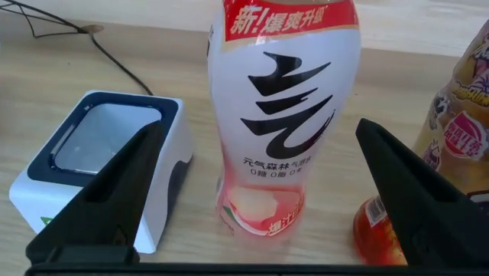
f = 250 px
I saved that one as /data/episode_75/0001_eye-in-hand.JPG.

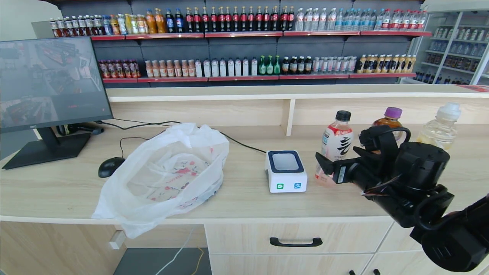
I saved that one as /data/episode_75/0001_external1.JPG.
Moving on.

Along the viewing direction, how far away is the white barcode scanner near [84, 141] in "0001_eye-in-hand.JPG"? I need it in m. 0.169 m
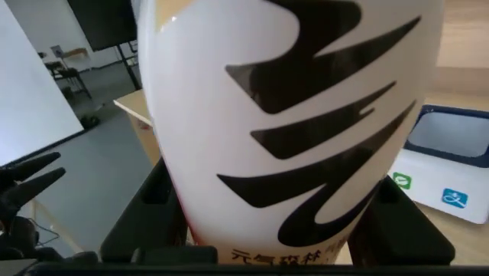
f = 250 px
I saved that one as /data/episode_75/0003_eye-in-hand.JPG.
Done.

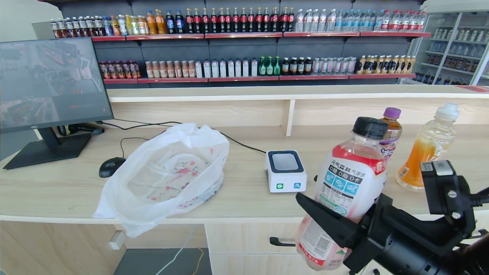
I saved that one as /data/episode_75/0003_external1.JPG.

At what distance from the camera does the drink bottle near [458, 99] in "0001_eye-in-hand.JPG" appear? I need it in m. 0.108 m
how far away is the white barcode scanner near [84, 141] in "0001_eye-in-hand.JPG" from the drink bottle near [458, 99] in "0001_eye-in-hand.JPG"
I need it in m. 0.211 m
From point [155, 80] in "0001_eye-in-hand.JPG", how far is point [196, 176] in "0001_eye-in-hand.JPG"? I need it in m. 0.184 m
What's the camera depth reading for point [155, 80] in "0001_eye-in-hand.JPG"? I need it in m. 0.353 m
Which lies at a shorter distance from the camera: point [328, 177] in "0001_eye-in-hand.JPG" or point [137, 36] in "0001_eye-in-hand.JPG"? point [328, 177] in "0001_eye-in-hand.JPG"
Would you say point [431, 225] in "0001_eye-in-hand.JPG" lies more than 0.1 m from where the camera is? no
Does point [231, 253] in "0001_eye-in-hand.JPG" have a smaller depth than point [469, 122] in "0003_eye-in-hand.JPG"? yes
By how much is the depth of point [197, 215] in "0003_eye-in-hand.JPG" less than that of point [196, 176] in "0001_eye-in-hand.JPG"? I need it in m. 0.166 m
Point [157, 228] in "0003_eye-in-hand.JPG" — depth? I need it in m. 0.072 m
